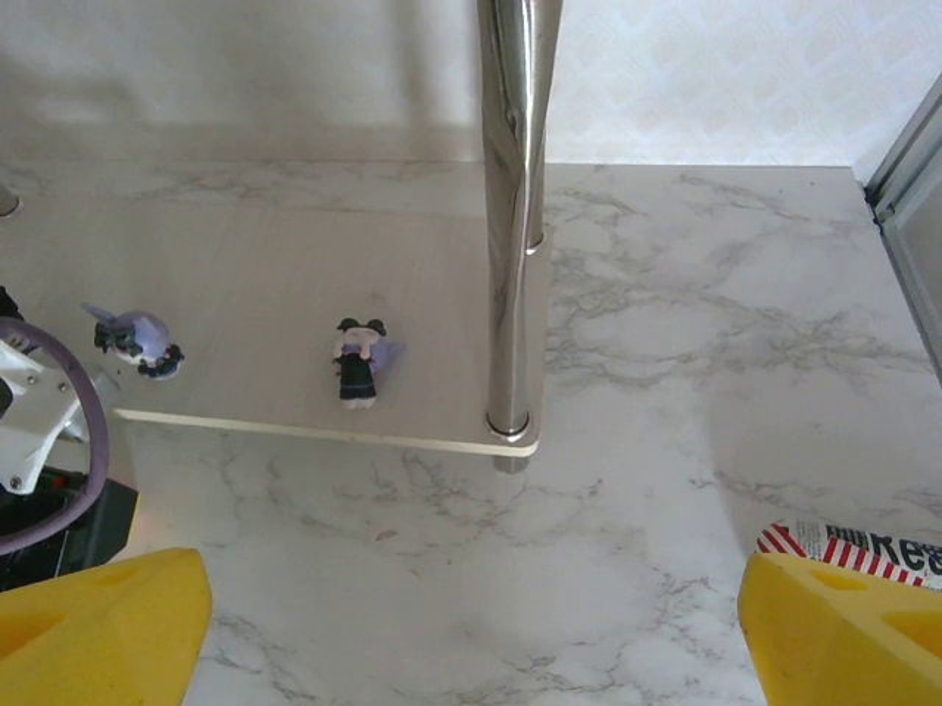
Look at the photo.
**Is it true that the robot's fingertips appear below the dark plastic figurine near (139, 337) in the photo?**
yes

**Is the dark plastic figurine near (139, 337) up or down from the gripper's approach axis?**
down

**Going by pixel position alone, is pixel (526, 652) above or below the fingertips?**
below

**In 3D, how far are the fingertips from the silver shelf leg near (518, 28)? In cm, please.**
13.8

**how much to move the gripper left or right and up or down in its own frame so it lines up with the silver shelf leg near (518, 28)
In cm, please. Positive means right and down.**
[1.1, -8.7]

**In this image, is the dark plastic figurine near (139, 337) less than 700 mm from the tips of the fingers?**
yes

